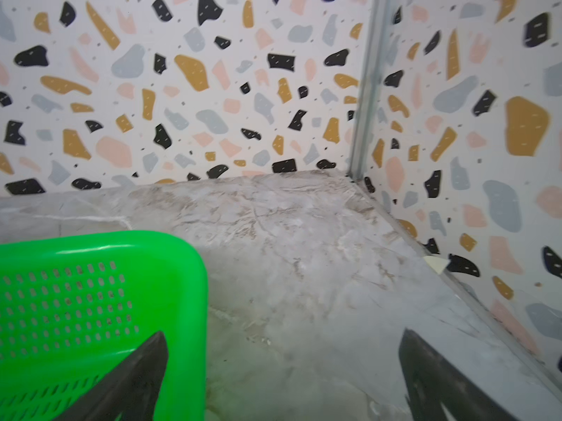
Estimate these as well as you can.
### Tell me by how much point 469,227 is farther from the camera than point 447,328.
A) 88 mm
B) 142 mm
A) 88 mm

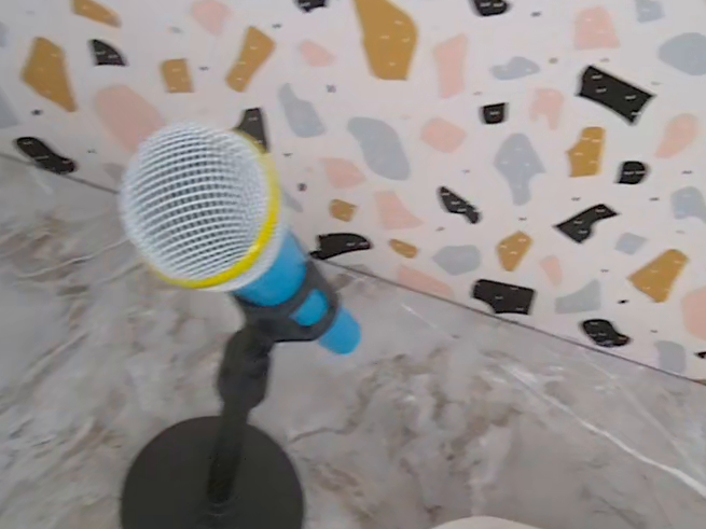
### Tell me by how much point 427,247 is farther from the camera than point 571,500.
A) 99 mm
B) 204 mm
A) 99 mm

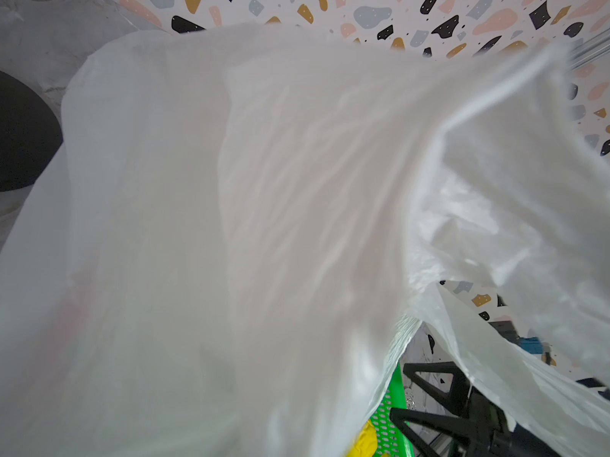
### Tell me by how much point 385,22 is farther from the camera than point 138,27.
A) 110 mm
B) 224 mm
A) 110 mm

